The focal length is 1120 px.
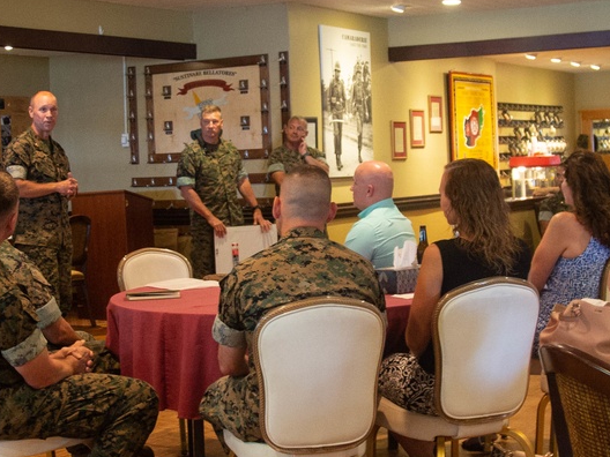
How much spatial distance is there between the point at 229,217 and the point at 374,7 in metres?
3.88

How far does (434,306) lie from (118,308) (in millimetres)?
1461

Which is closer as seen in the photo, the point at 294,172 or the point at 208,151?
the point at 294,172

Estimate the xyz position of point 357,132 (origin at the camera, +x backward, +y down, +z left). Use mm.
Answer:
(-12308, -1059, -579)

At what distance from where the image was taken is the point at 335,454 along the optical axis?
12.4 feet

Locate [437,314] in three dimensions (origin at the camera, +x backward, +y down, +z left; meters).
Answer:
(-3.90, 0.30, -0.46)

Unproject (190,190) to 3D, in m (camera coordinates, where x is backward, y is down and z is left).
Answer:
(-8.76, -0.29, 0.88)

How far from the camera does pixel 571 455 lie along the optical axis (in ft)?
6.53

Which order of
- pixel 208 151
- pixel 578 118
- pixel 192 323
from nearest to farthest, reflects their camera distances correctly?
pixel 192 323 → pixel 208 151 → pixel 578 118

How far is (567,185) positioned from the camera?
5021mm

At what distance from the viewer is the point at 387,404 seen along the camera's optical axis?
165 inches

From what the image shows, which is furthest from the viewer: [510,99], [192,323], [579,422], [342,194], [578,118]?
[578,118]

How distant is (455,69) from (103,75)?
4915 millimetres

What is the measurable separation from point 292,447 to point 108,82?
8.95 m

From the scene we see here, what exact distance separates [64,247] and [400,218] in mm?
3375

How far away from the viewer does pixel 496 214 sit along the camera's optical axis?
441cm

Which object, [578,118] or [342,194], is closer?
[342,194]

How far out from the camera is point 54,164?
761 centimetres

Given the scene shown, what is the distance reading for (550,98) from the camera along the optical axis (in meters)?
18.9

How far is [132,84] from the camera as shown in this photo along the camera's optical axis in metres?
12.0

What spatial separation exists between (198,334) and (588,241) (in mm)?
1781

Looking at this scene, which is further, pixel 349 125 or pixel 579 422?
pixel 349 125

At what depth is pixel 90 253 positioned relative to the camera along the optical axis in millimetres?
10951
